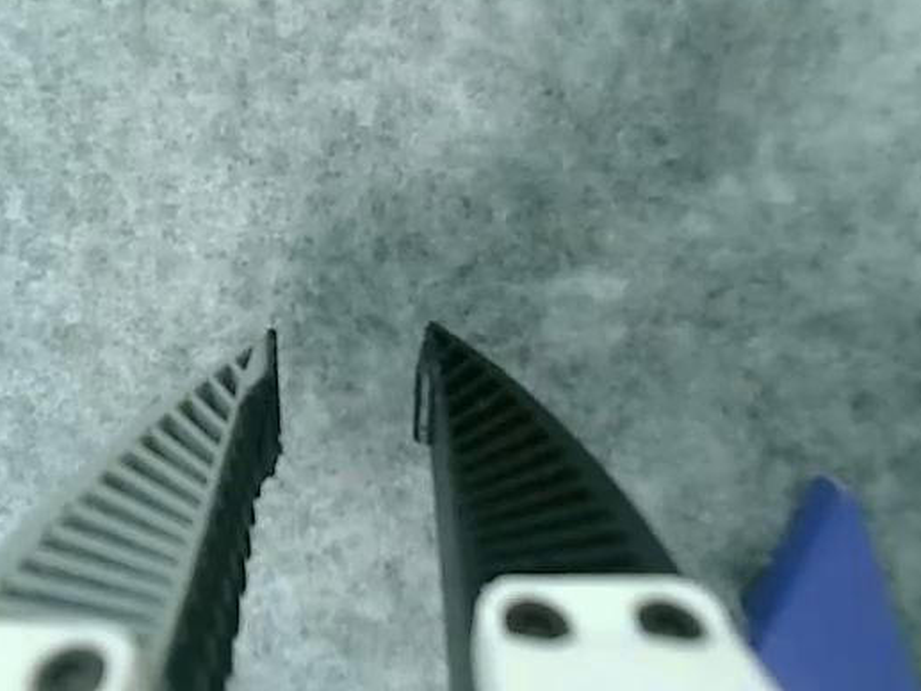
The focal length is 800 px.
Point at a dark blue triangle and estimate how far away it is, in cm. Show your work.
Pixel: (827, 586)
Edges: (746, 625), (884, 579)
Apparent size = sqrt((884 - 746)^2 + (625 - 579)^2) = 145 px
Real size ≈ 2.1 cm
Depth = focal length * real size / apparent size = 800 * 2.1 / 145 = 11.6 cm
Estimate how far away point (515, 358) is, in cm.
12.6
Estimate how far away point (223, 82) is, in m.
0.124
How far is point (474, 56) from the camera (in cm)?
12.0
